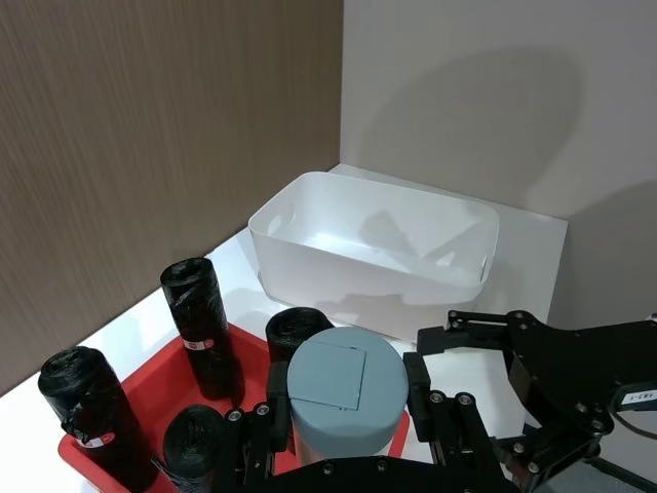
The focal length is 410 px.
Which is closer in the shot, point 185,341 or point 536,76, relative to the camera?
point 185,341

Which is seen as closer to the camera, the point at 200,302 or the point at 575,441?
the point at 575,441

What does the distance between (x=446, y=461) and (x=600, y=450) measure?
0.115 m

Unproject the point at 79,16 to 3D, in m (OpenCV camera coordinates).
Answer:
(-0.246, -0.220, 0.392)

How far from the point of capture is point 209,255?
2.147 ft

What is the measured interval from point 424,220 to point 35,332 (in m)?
0.518

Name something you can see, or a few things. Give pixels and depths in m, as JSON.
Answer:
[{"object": "pale blue-grey lid", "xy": [343, 382], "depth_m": 0.166}]

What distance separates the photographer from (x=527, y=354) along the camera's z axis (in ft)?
0.763

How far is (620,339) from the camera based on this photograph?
239 millimetres

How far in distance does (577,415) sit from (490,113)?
0.643m

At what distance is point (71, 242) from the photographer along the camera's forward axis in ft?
1.494

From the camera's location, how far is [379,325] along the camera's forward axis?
497mm

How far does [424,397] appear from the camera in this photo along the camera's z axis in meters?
0.161

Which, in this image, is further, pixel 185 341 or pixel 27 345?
pixel 27 345

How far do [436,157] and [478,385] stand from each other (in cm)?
49.9

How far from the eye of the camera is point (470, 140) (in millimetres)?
770

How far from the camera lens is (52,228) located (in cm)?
43.3

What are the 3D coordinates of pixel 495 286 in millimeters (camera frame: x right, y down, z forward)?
(245, 67, 598)
